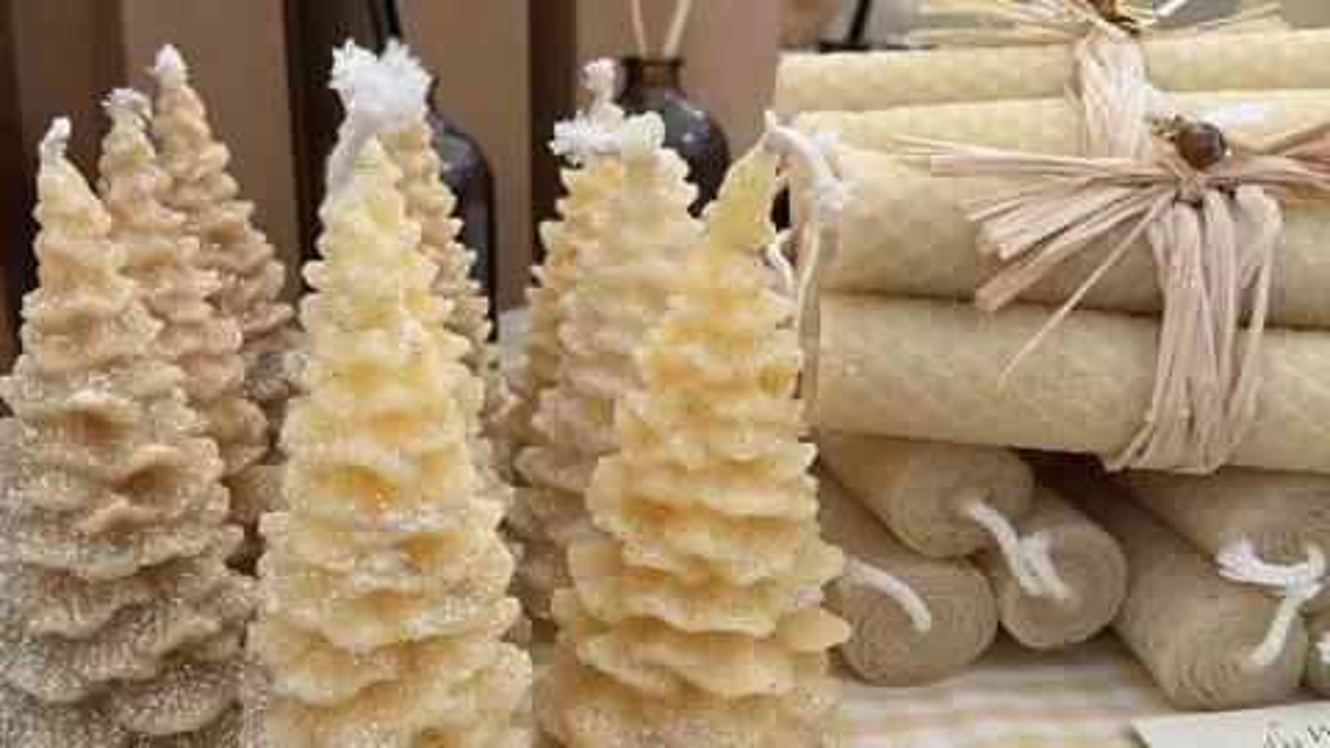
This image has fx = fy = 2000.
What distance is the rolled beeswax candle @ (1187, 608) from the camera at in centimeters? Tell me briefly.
I'd estimate 38.3 centimetres.
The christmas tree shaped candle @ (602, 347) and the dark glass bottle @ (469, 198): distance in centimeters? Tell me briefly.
Straight line: 17.4 centimetres.
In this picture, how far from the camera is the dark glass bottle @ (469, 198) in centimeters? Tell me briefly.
Close to 53.6 centimetres.
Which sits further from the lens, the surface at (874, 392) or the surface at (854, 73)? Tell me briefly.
The surface at (854, 73) is further.
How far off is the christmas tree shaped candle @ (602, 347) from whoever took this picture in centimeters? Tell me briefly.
37.2 centimetres, roughly.
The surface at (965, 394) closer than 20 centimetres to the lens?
No.
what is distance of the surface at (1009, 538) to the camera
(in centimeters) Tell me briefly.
Maybe 38.5 centimetres.
